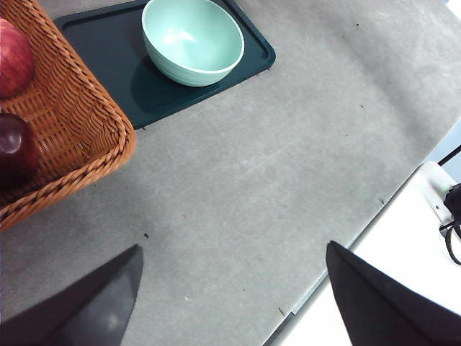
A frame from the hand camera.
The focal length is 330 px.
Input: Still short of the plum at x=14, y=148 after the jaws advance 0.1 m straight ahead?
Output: Yes.
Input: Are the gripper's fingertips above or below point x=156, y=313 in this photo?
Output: The gripper's fingertips appear above point x=156, y=313 in the photo.
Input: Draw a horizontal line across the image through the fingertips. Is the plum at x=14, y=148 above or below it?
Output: In the image, the plum at x=14, y=148 is above the fingertips.
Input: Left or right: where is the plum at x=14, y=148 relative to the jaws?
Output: Looks like left.
